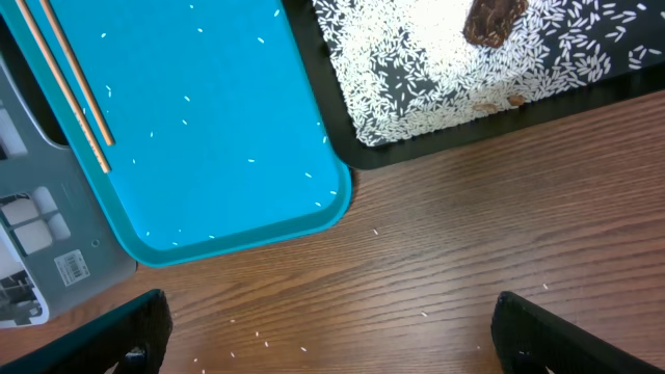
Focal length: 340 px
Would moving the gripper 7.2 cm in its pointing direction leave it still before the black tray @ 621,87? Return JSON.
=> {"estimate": true}
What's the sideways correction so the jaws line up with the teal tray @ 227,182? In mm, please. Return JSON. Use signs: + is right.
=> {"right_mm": -105}
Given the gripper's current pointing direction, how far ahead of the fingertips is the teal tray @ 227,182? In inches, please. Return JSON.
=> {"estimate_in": 9}
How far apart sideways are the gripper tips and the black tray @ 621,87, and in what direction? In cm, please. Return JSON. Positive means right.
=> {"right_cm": 19}
